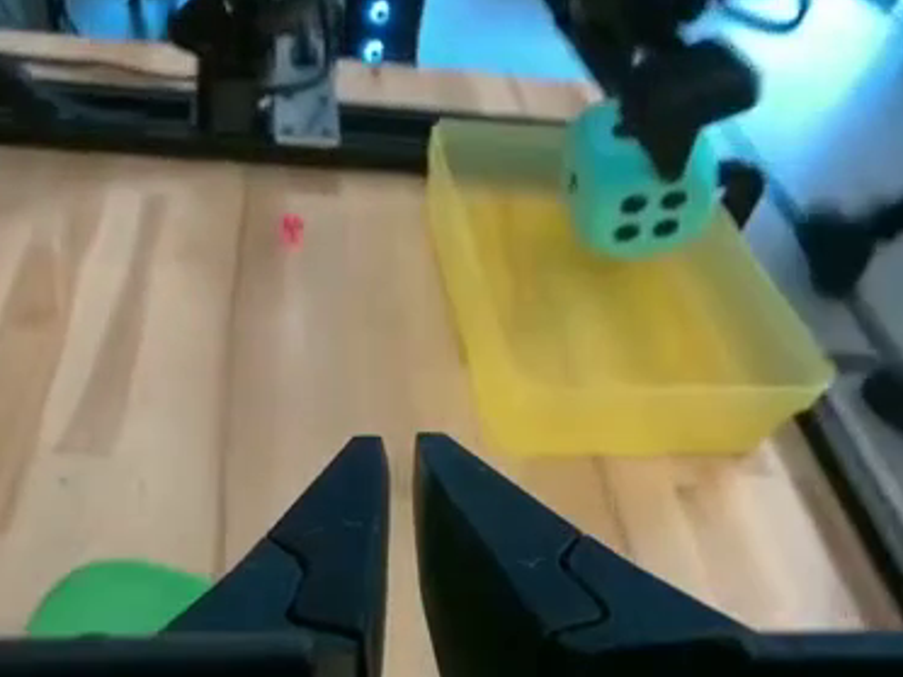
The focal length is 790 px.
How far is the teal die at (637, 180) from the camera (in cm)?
48.5
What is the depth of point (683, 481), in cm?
44.4
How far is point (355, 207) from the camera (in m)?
0.592
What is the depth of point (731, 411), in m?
0.423
